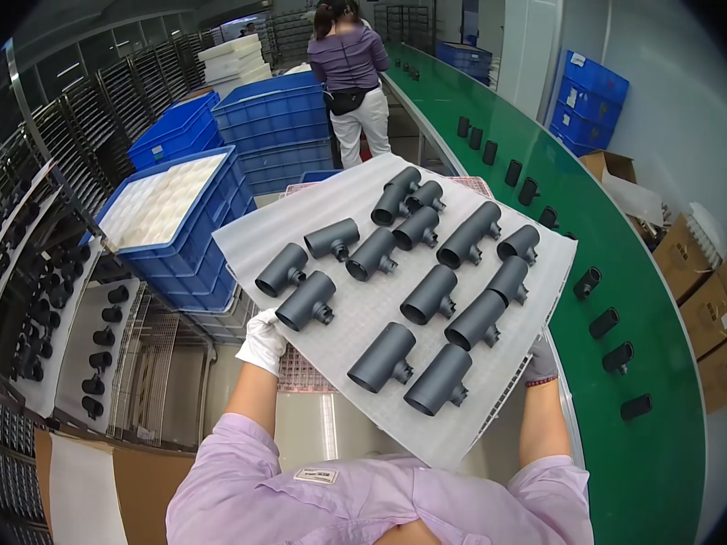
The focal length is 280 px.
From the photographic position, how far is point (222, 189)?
102.0 cm

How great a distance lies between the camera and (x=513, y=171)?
0.923 meters

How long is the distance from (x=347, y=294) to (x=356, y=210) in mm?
206

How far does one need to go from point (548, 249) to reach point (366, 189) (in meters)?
0.452

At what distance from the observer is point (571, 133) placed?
1728mm

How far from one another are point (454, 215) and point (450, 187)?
10.6 cm

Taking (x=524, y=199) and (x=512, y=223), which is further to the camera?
(x=524, y=199)

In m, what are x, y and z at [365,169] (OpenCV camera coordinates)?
(0.006, -0.281, 0.722)

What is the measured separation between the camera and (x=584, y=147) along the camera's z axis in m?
1.675

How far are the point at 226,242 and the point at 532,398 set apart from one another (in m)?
0.625

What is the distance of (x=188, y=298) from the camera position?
1006 millimetres

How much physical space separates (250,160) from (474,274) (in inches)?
77.85

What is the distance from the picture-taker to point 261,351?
0.447 meters

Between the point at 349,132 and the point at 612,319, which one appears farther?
the point at 349,132

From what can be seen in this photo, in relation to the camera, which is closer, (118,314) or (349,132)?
(118,314)

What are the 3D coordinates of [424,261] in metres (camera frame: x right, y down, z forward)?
(0.120, -0.023, 0.540)

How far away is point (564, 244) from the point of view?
524 mm

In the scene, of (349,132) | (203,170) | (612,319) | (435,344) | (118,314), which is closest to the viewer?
(435,344)

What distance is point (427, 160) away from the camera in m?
1.463

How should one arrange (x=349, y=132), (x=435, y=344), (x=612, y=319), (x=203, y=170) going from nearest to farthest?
(x=435, y=344)
(x=612, y=319)
(x=203, y=170)
(x=349, y=132)

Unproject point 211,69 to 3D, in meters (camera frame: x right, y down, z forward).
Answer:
(-1.389, -1.907, 1.786)

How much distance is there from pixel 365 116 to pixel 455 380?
5.117 feet

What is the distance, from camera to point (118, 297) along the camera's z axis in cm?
75.8
